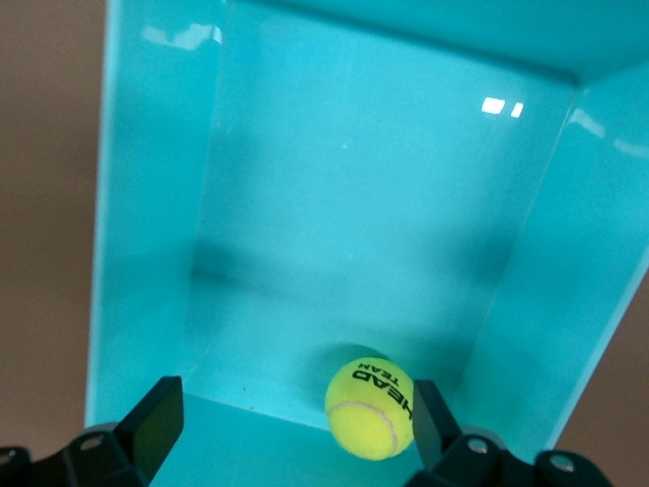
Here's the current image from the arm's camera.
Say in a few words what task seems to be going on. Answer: Picking a tennis ball from a bin
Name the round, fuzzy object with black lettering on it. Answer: A tennis ball
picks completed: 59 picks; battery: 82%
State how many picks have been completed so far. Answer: 59 picks have been completed.
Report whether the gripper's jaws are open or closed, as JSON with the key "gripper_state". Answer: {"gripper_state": "open"}
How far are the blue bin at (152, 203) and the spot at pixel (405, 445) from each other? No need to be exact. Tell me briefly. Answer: Roughly 8 inches in a straight line.
